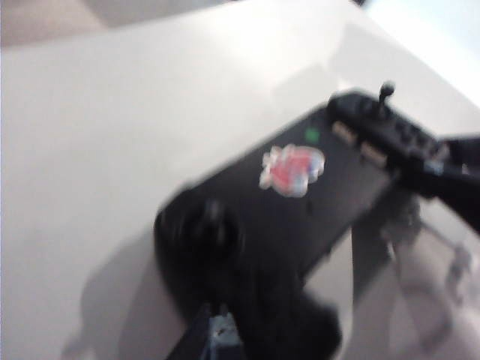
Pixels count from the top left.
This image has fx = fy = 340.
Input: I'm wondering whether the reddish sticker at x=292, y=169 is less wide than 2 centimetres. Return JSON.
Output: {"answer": false}
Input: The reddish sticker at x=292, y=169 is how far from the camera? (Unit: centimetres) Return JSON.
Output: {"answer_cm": 21.9}
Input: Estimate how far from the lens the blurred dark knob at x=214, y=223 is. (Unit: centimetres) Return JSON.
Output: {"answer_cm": 16.4}
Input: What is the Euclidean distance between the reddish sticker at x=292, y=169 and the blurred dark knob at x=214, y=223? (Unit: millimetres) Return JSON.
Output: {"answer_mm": 77}
